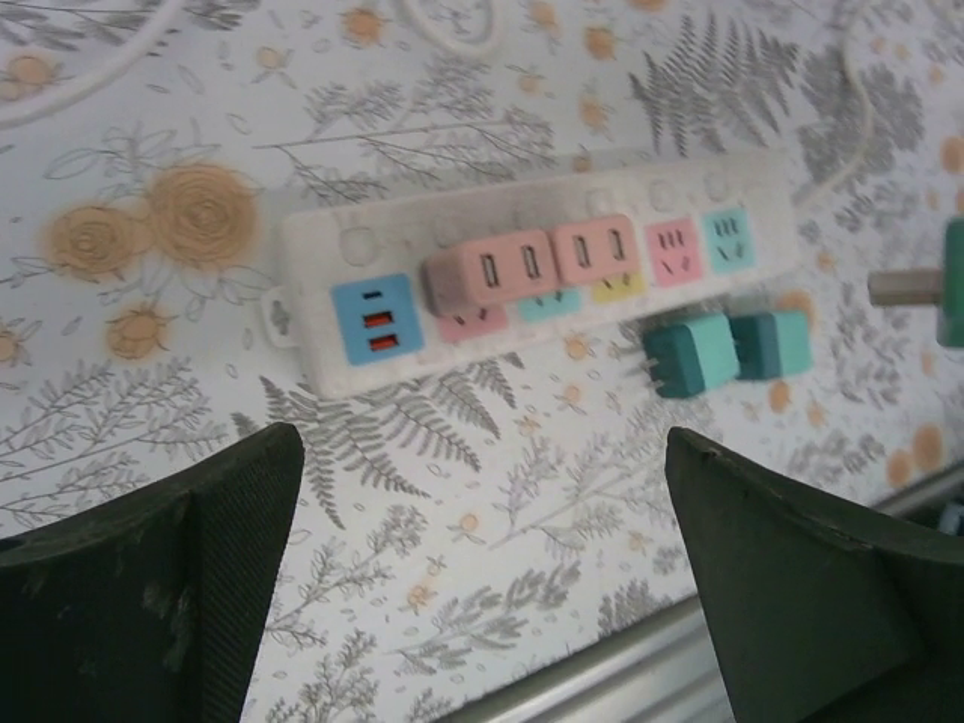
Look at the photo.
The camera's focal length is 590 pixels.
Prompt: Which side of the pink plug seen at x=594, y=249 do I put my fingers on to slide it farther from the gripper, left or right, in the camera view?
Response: left

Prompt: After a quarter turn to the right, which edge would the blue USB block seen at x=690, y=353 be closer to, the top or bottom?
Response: bottom

